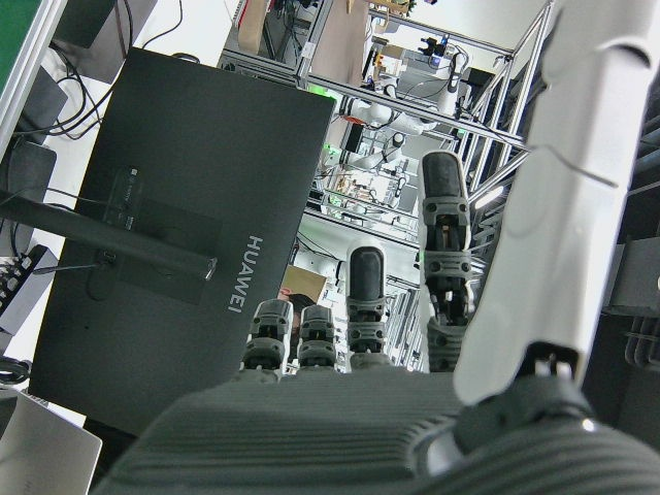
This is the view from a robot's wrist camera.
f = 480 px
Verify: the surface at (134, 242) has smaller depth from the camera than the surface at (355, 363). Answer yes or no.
No

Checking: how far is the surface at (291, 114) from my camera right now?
65.4 centimetres

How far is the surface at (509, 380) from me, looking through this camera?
7.4 centimetres

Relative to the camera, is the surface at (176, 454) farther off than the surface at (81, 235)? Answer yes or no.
No

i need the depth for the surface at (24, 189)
66.5 centimetres

